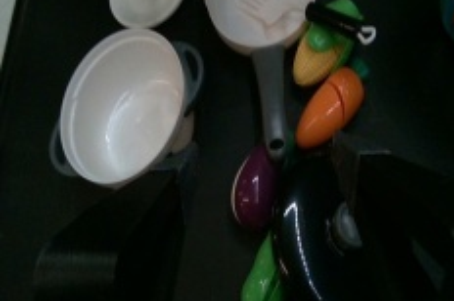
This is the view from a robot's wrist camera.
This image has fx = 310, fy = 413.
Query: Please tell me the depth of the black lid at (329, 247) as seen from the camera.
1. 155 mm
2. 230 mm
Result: 2
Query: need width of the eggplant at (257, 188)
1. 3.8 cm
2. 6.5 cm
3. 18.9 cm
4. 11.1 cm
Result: 1
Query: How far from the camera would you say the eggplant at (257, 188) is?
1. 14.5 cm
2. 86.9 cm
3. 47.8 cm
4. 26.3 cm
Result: 4
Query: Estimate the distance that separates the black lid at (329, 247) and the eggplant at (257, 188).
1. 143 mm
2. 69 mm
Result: 2
